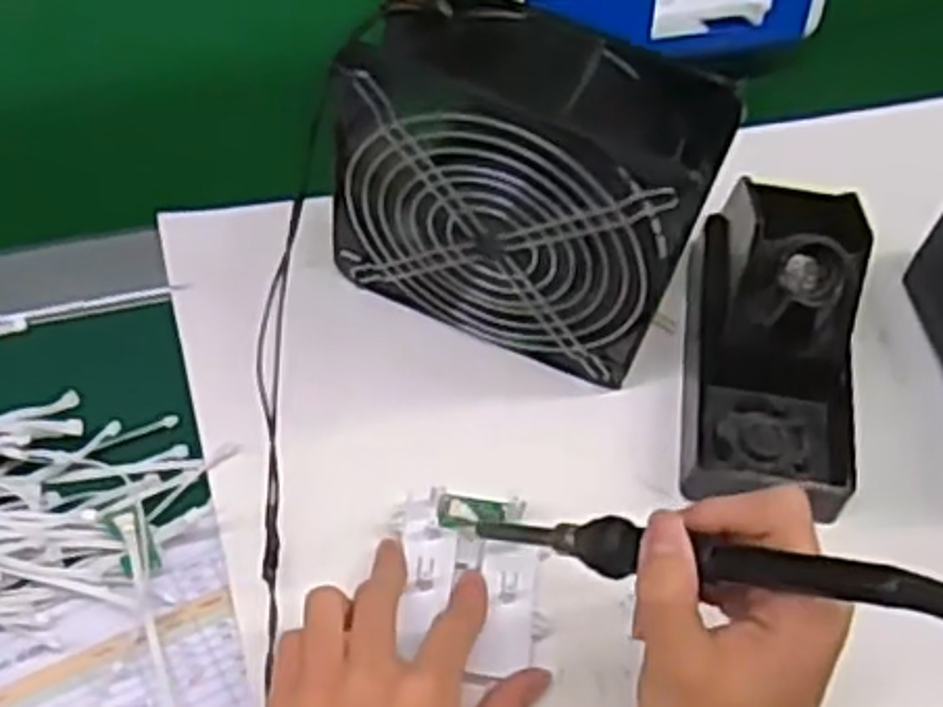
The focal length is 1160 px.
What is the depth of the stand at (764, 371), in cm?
53.3
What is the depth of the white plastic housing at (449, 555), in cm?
48.6
